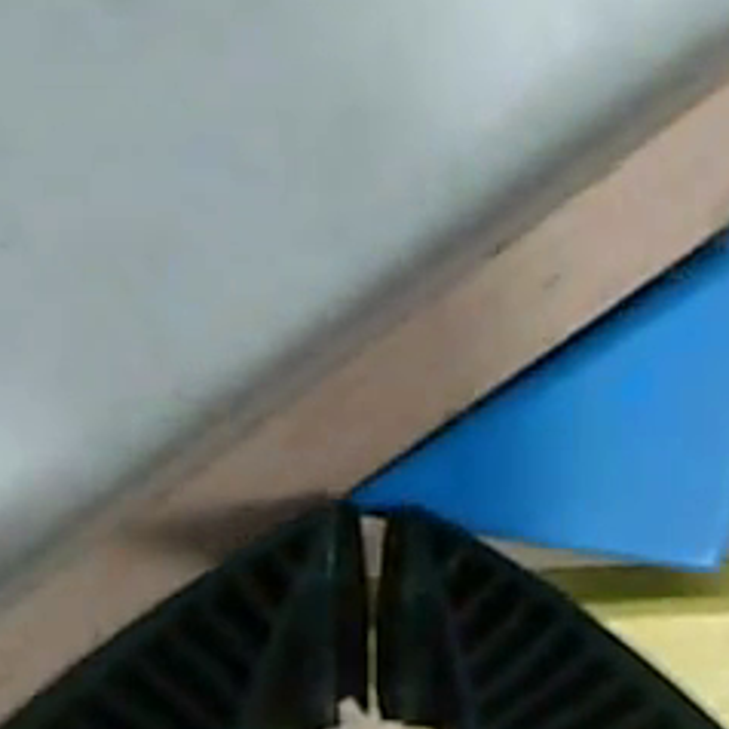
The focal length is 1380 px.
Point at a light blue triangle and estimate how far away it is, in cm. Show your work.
Pixel: (614, 448)
Edge pixels: (577, 338), (726, 555)
Size in the image = sqrt((726 - 577)**2 + (555 - 338)**2) = 263 px
True size ~ 2.6 cm
Depth = focal length * true size / size in the image = 1380 * 2.6 / 263 = 13.6 cm
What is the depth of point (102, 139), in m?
0.12
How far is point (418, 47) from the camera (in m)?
0.12
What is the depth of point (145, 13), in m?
0.12
